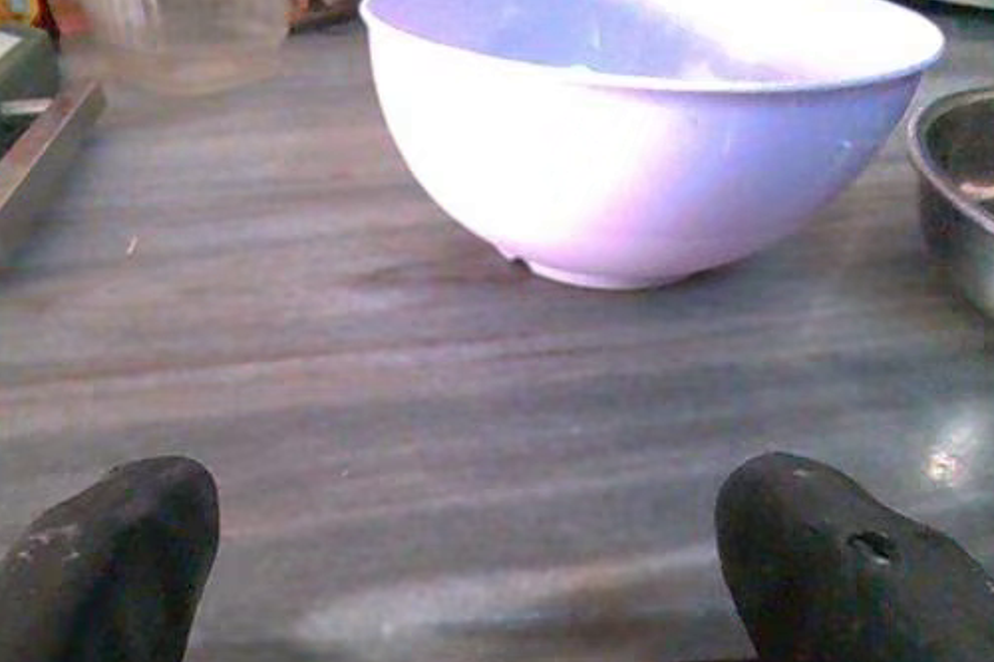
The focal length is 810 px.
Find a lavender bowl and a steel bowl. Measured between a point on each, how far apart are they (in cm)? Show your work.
Lavender bowl: at (631, 134), depth: about 15.9 cm
Steel bowl: at (979, 144), depth: about 22.0 cm
Offset across the image: about 11.4 cm
Depth offset = 22.0 - 15.9 = 6.1 cm
Straight-line distance = sqrt(offset across the image^2 + depth offset^2) = sqrt(11.4^2 + 6.1^2) = 12.9 cm
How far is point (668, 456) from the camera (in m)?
0.164
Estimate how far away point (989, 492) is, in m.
0.156
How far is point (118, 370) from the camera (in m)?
0.188
